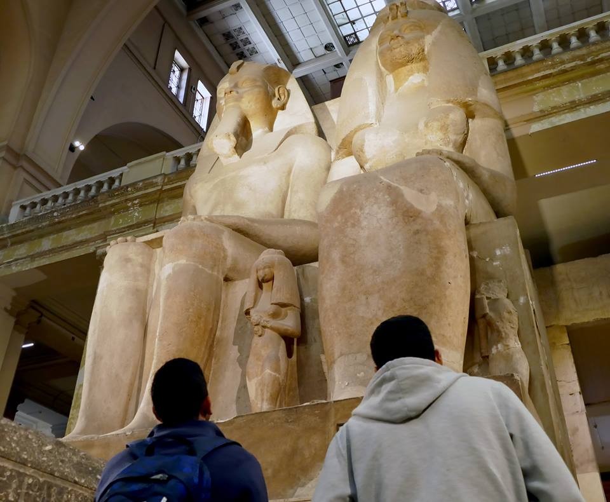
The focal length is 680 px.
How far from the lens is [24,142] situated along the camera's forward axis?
11.4 metres

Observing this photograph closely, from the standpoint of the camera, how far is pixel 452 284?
255 centimetres

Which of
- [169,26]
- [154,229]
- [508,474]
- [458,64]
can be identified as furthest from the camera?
[169,26]

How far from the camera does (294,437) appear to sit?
2.33 meters

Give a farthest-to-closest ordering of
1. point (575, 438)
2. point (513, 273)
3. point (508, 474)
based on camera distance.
point (575, 438) → point (513, 273) → point (508, 474)

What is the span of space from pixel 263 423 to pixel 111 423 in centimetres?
92

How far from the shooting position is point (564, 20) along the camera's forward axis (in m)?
13.7

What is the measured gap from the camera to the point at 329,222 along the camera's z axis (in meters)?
2.85

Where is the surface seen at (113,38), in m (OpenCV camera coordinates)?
(-3.57, -3.96, 12.76)

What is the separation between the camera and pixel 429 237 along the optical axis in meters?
2.61

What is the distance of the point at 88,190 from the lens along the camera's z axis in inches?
385

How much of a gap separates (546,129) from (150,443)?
5.83 metres

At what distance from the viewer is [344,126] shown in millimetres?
3902

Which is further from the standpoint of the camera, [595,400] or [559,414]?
[595,400]

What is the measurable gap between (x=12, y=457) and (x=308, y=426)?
0.94 metres

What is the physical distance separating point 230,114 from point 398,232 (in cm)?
208

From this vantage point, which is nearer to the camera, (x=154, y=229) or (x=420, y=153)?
(x=420, y=153)

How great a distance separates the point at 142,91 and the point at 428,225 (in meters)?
13.1

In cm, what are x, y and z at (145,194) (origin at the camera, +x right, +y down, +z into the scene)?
(-203, -72, 868)

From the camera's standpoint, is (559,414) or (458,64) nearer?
(559,414)

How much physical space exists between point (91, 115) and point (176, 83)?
3.49 m

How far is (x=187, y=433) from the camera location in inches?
54.7

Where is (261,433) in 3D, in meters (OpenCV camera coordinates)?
(-0.15, 0.64, 2.38)
